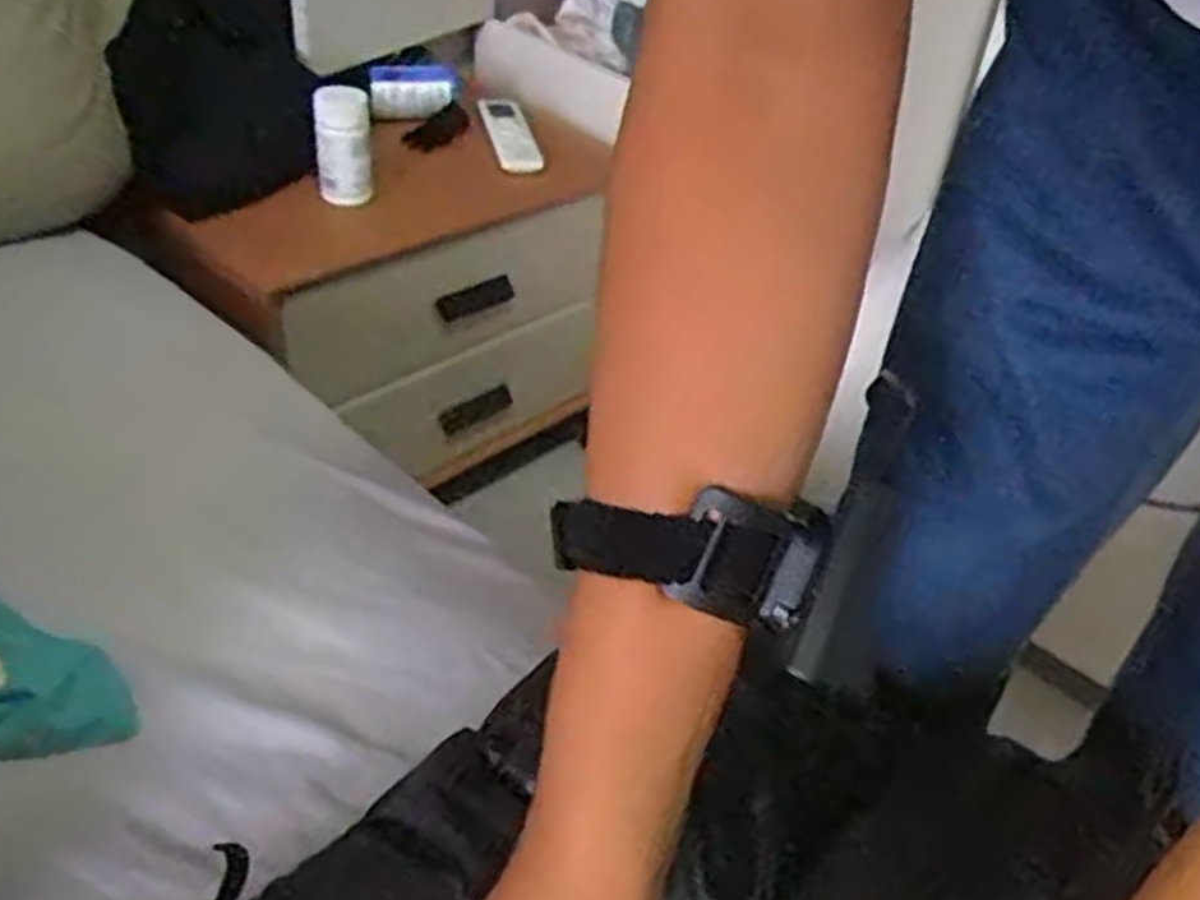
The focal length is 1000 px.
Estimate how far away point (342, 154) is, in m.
0.97
